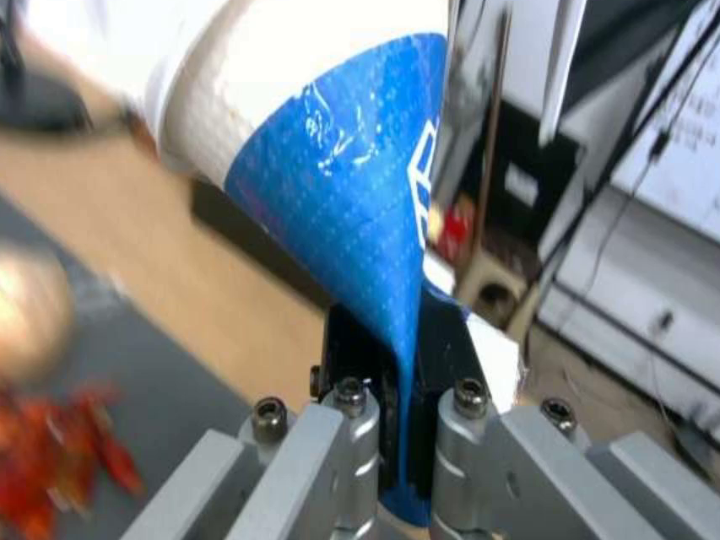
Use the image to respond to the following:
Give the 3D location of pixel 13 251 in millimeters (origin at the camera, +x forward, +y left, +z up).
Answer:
(366, 317, 12)

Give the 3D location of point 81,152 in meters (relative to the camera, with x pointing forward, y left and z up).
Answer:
(0.517, 0.358, 0.114)

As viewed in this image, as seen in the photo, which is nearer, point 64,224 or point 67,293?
point 67,293

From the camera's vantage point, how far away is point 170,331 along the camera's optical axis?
14.67 inches

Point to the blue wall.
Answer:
(350, 210)

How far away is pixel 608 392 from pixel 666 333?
1.300 ft

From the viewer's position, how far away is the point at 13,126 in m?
0.481

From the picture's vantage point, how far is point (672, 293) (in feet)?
7.030

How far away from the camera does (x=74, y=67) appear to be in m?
0.660

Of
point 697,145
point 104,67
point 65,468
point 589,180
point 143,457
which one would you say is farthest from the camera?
point 589,180

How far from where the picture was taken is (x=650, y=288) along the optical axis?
218.4cm

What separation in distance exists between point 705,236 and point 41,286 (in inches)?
101.46

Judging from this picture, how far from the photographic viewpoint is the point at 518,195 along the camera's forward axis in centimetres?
225.0

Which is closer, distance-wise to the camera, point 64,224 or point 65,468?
point 65,468

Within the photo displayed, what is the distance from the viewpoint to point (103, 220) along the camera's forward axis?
44.4 centimetres

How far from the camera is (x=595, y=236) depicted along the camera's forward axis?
2232 millimetres

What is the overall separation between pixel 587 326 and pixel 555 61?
191.3 cm

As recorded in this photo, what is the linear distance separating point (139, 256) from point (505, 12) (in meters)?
2.030
